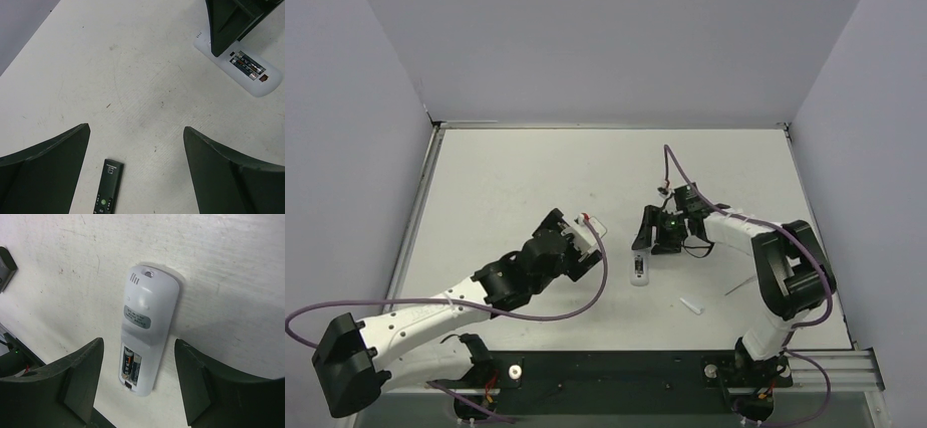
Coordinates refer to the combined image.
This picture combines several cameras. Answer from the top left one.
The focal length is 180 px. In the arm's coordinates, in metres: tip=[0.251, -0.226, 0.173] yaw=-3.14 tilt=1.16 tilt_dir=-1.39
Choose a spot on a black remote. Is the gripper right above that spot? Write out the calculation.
Black remote: pixel (108, 186)
Going straight down, the gripper lands at: (174, 140)
Offset right in the picture ≈ -0.120 m
Offset up in the picture ≈ -0.080 m
Picture right, in the arm's axes = (cos(yaw), sin(yaw)) = (cos(-3.14), sin(-3.14)) = (-1.000, -0.002)
Picture up, in the arm's axes = (-sin(yaw), cos(yaw)) = (0.002, -1.000)
Move = offset right · picture right + offset up · picture up = -0.120 · (-1.000, -0.002) + (-0.080) · (0.002, -1.000) = (0.120, 0.080) m
Goal = tip + move = (0.251, -0.226) + (0.120, 0.080) = (0.371, -0.146) m
Distance to move = √(0.120² + 0.080²) = 0.144 m
Lined up (within 0.02 m)? 0.144 ≥ 0.02, so no
